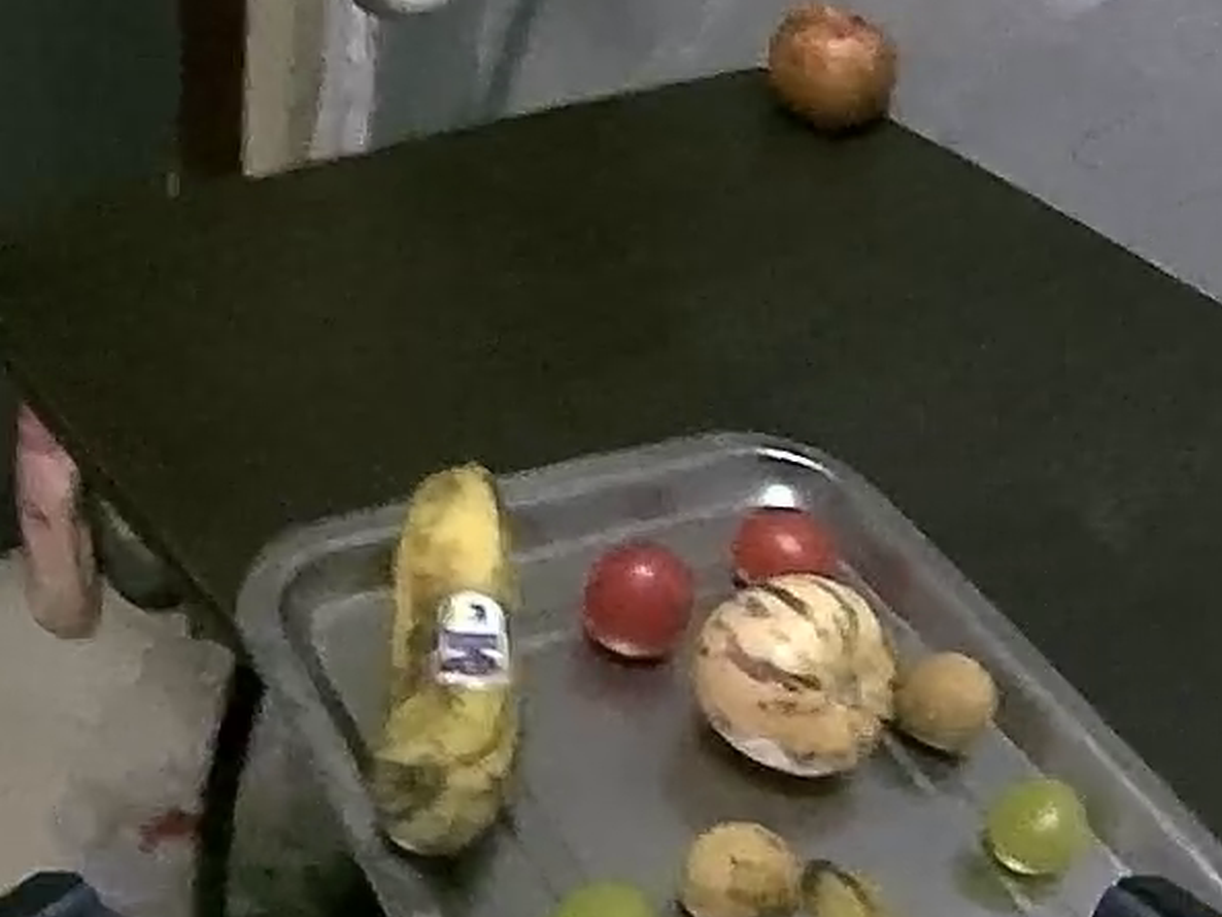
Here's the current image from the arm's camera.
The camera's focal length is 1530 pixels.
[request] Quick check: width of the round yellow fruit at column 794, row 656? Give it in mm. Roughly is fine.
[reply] 52
